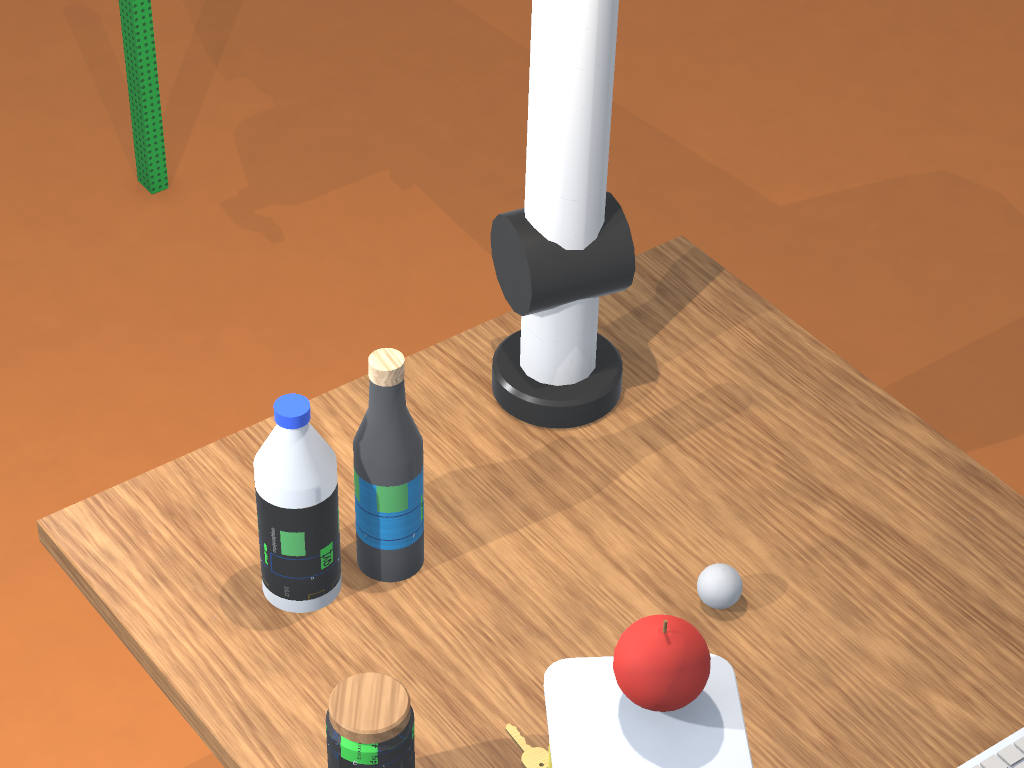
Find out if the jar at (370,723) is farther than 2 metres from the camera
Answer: no
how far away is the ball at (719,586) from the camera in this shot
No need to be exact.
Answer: The ball at (719,586) sits about 2.0 metres away.
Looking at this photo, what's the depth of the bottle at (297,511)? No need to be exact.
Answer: The depth is 1.9 metres.
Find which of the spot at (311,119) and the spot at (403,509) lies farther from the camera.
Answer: Farther: the spot at (311,119)
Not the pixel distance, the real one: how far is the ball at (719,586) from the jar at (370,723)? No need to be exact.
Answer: Somewhere around 0.4 metres.
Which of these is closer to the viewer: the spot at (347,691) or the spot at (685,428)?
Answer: The spot at (347,691).
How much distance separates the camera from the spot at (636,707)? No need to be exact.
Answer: I'd estimate 1.5 metres.
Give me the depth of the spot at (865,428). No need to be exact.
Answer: I'd say 2.2 metres.
